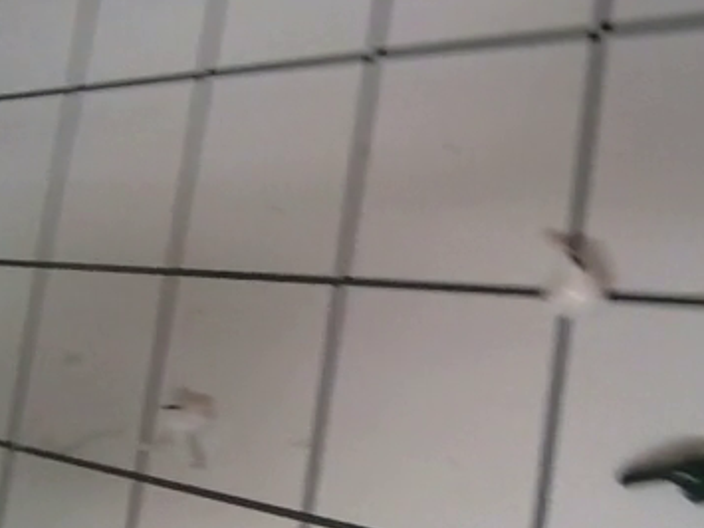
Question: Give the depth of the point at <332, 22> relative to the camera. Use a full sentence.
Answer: The point at <332, 22> sits 0.369 metres from the camera.

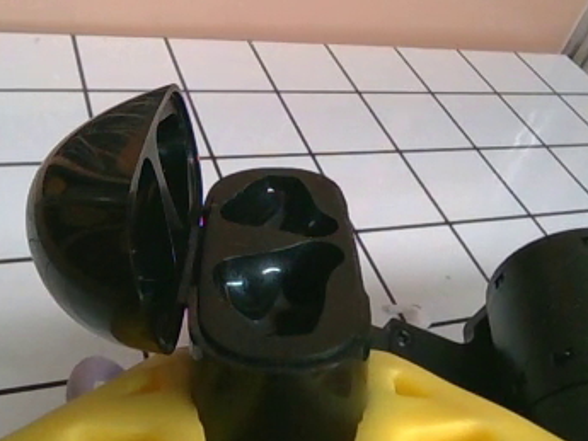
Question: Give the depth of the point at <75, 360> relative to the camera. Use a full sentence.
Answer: The point at <75, 360> sits 0.429 metres from the camera.

